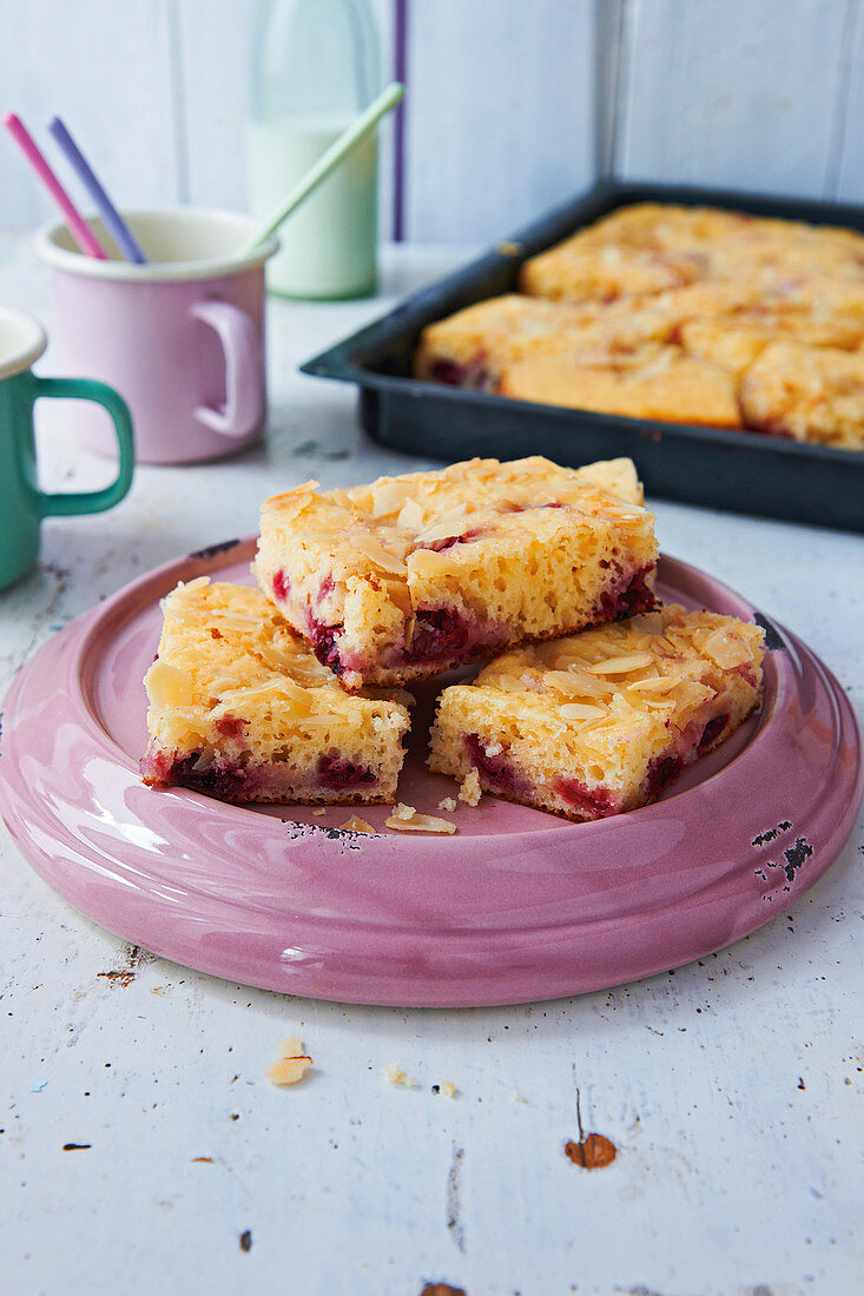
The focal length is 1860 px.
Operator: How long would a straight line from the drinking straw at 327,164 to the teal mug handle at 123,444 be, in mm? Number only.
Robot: 141
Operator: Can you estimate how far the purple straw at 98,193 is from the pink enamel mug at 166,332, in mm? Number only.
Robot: 53
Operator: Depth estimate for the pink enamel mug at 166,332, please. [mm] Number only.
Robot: 647
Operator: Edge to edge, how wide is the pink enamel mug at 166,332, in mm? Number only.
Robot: 90
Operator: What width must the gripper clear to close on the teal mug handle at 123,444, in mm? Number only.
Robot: 35
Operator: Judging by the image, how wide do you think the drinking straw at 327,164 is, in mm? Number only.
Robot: 6
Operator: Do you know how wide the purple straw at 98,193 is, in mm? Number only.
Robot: 5
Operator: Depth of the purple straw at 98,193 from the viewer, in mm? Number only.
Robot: 643
